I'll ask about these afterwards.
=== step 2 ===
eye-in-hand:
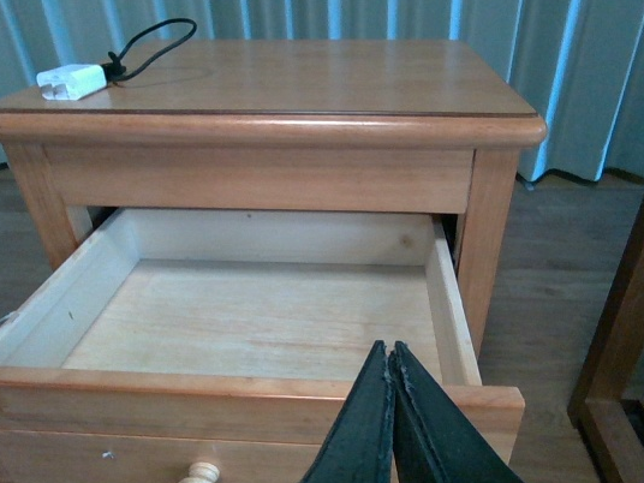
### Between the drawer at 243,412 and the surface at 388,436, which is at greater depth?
the drawer at 243,412

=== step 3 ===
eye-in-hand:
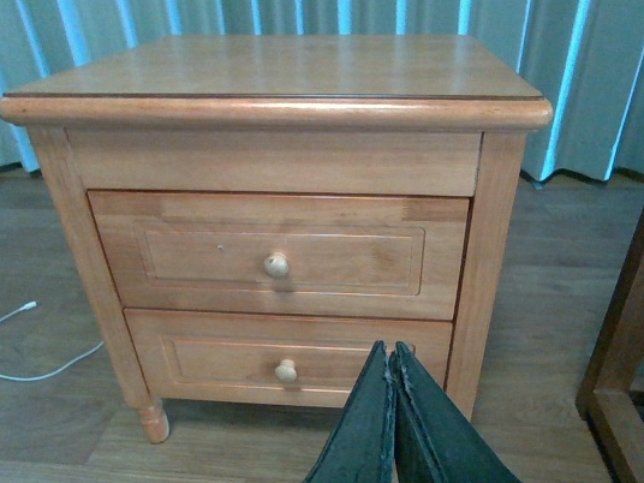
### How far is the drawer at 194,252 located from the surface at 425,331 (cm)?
approximately 26.4 centimeters

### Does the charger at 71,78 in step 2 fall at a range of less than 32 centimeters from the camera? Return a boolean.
false

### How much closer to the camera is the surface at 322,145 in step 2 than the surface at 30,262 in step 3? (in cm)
73.3 centimeters

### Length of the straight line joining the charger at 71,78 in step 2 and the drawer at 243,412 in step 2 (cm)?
approximately 33.7 centimeters

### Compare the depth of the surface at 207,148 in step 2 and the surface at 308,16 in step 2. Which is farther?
the surface at 308,16 in step 2

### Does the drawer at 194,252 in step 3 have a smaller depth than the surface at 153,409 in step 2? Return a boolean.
false

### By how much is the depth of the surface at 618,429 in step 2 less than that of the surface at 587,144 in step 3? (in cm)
81.7 centimeters

